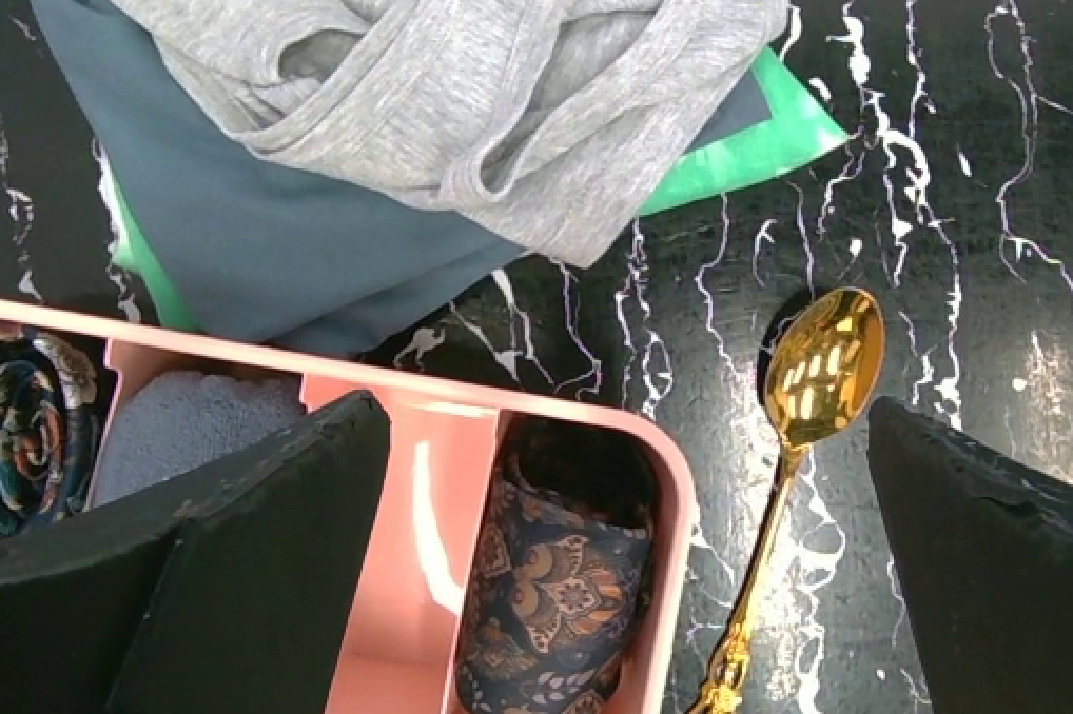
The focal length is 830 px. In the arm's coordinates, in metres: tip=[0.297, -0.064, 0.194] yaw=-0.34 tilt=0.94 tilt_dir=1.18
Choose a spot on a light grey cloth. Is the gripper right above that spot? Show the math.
Light grey cloth: at (410, 7)
Going straight down, the gripper lands at: (604, 390)
Error right in the picture ≈ -0.069 m
Error up in the picture ≈ 0.130 m
Picture right, in the arm's axes = (cos(yaw), sin(yaw)) = (cos(-0.34), sin(-0.34)) = (0.943, -0.333)
Picture up, in the arm's axes = (-sin(yaw), cos(yaw)) = (0.333, 0.943)
Move = error right * picture right + error up * picture up = -0.069 * (0.943, -0.333) + 0.130 * (0.333, 0.943) = (-0.022, 0.146) m
New position = tip + move = (0.297, -0.064) + (-0.022, 0.146) = (0.275, 0.082) m
Distance to move = sqrt((-0.022)^2 + 0.146^2) = 0.148 m
Lined up (within 0.02 m)? 0.148 >= 0.02, so no
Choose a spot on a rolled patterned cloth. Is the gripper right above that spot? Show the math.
Rolled patterned cloth: at (557, 586)
Going straight down, the gripper lands at: (604, 390)
Error right in the picture ≈ -0.016 m
Error up in the picture ≈ -0.053 m
Picture right, in the arm's axes = (cos(yaw), sin(yaw)) = (cos(-0.34), sin(-0.34)) = (0.943, -0.333)
Picture up, in the arm's axes = (-sin(yaw), cos(yaw)) = (0.333, 0.943)
Move = error right * picture right + error up * picture up = -0.016 * (0.943, -0.333) + (-0.053) * (0.333, 0.943) = (-0.033, -0.045) m
New position = tip + move = (0.297, -0.064) + (-0.033, -0.045) = (0.264, -0.109) m
Distance to move = sqrt((-0.033)^2 + (-0.045)^2) = 0.056 m
Lined up (within 0.02 m)? 0.056 >= 0.02, so no
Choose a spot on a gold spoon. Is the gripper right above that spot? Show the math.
Gold spoon: at (823, 369)
Going straight down, the gripper lands at: (604, 390)
Error right in the picture ≈ 0.080 m
Error up in the picture ≈ 0.009 m
Picture right, in the arm's axes = (cos(yaw), sin(yaw)) = (cos(-0.34), sin(-0.34)) = (0.943, -0.333)
Picture up, in the arm's axes = (-sin(yaw), cos(yaw)) = (0.333, 0.943)
Move = error right * picture right + error up * picture up = 0.080 * (0.943, -0.333) + 0.009 * (0.333, 0.943) = (0.078, -0.018) m
New position = tip + move = (0.297, -0.064) + (0.078, -0.018) = (0.375, -0.082) m
Distance to move = sqrt(0.078^2 + (-0.018)^2) = 0.080 m
Lined up (within 0.02 m)? 0.080 >= 0.02, so no
